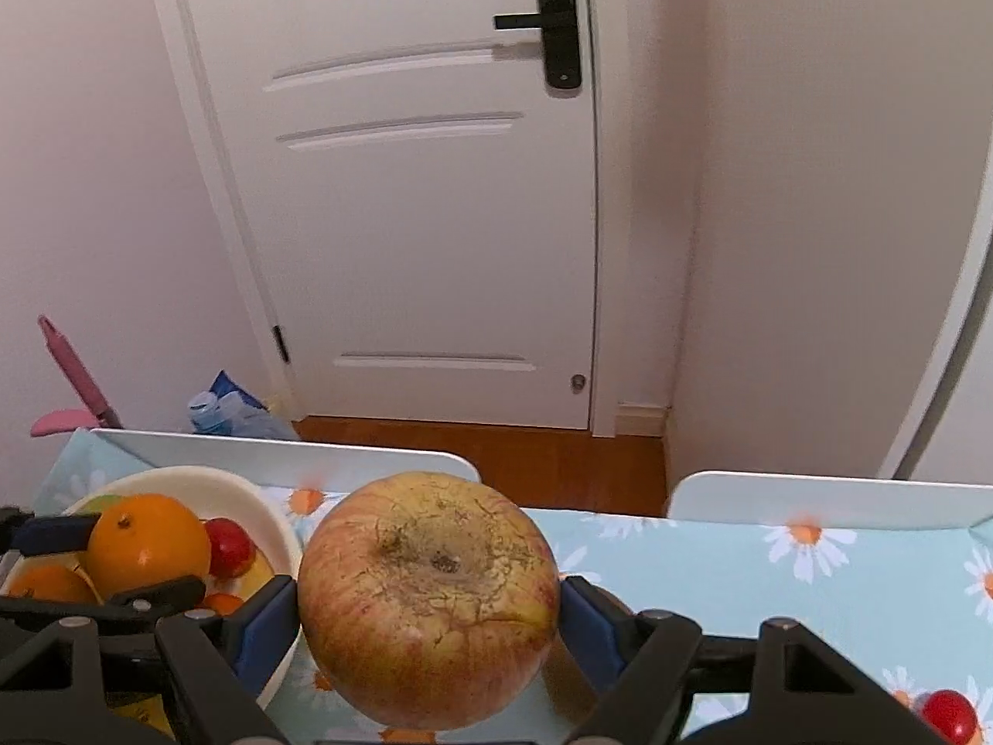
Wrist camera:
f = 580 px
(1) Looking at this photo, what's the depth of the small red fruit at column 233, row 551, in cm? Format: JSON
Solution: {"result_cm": 28.4}
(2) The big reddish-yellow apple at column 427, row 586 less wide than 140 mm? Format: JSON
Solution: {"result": true}
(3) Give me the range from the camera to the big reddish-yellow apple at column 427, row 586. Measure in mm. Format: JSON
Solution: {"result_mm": 116}
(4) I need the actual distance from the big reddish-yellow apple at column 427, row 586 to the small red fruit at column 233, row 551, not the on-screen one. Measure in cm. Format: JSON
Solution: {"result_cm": 19.7}
